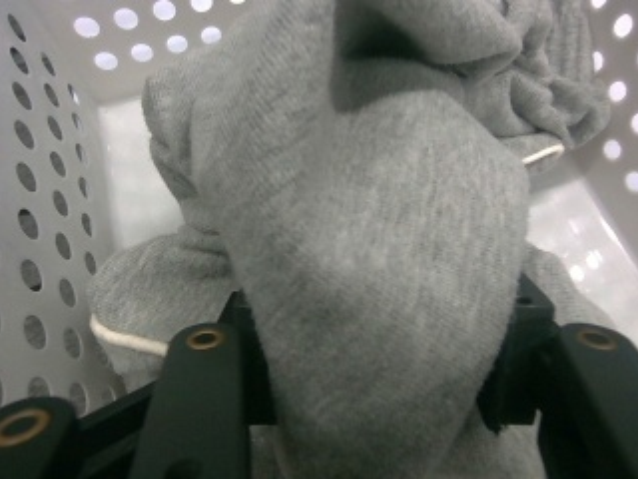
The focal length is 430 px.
### How much more distant than the grey garment near (375, 230) is the pale drawcord near (122, 338)? In centimetres, please. Return JSON.
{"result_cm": 3.4}

### How much more distant than point (268, 394) is point (68, 122)? In centimetres, please. Return JSON.
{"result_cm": 8.2}

### How much more distant than point (306, 126) is point (549, 126)? In centimetres, please. Return JSON.
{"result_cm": 8.0}

### depth from camera for point (459, 384)
In centimetres, please. Return JSON.
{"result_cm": 6.9}

